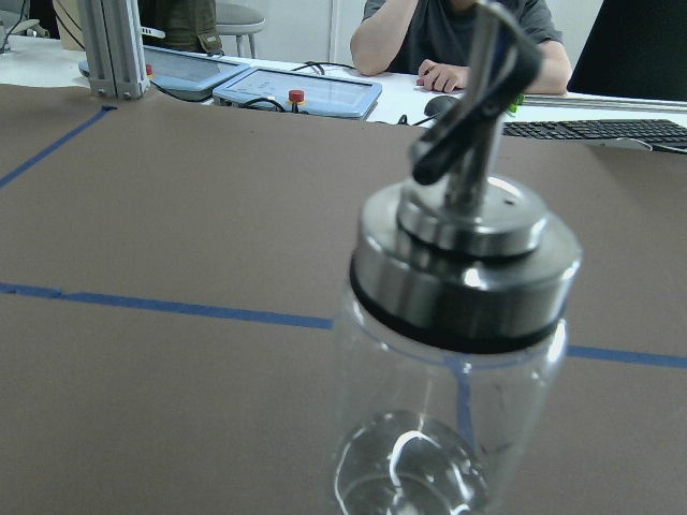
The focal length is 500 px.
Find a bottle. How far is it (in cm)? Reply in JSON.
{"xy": [452, 337], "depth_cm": 10.7}
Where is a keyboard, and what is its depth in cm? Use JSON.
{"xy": [659, 133], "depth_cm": 97.1}
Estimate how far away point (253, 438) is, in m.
0.252
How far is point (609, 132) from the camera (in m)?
0.952
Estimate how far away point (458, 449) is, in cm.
13.2
